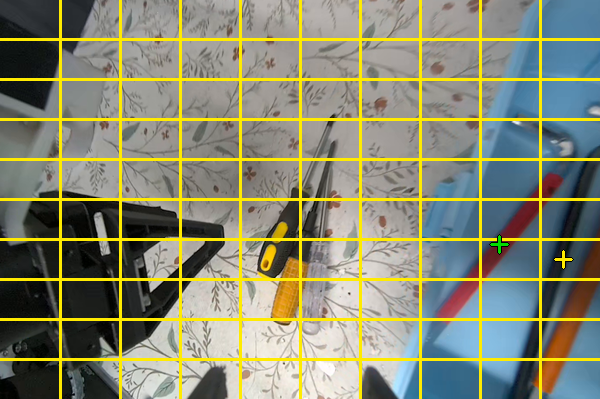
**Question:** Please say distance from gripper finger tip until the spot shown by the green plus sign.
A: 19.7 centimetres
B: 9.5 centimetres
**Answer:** A: 19.7 centimetres

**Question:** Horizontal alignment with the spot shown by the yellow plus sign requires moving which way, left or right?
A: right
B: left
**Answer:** A: right

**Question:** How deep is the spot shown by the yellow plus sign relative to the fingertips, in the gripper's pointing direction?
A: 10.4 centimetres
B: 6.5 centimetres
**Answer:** A: 10.4 centimetres

